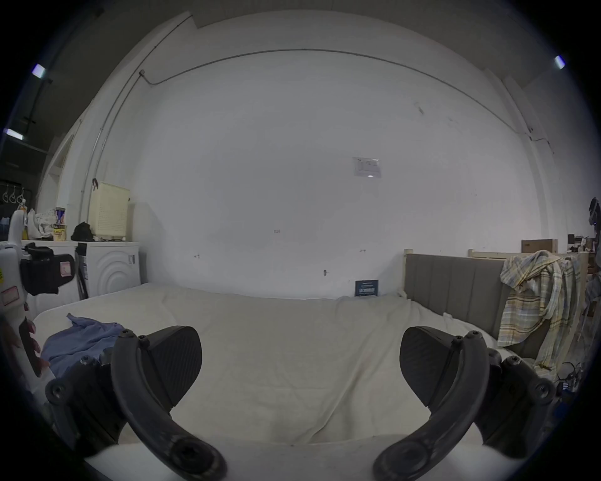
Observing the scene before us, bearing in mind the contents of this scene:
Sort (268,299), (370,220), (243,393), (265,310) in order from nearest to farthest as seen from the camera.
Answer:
1. (243,393)
2. (265,310)
3. (268,299)
4. (370,220)

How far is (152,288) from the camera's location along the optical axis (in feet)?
3.158

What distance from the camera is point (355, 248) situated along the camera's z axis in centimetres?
121.9

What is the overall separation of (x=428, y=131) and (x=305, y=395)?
212.7cm

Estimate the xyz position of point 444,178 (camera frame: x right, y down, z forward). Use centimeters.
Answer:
(132.8, -57.4, 121.8)

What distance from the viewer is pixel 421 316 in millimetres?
681

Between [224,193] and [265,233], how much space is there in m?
0.459

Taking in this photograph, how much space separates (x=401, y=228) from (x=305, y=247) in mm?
752

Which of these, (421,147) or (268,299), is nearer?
(268,299)

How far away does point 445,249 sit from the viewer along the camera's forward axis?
47.15 inches

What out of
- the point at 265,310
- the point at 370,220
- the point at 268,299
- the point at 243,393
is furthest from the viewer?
the point at 370,220

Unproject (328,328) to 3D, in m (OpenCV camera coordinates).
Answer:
(0.120, 0.373, 0.692)

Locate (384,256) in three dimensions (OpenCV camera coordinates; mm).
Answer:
(616, 112, 1210)

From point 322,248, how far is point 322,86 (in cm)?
151.4

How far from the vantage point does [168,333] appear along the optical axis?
6.0cm

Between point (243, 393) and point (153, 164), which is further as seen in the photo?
point (153, 164)

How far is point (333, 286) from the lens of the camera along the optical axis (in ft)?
3.972

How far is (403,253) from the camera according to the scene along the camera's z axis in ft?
3.927

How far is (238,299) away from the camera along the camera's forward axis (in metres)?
1.042

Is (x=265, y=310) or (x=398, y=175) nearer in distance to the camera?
(x=265, y=310)

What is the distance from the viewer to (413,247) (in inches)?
47.46

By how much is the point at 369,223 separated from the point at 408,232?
1.134ft

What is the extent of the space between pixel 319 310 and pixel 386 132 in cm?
150.2
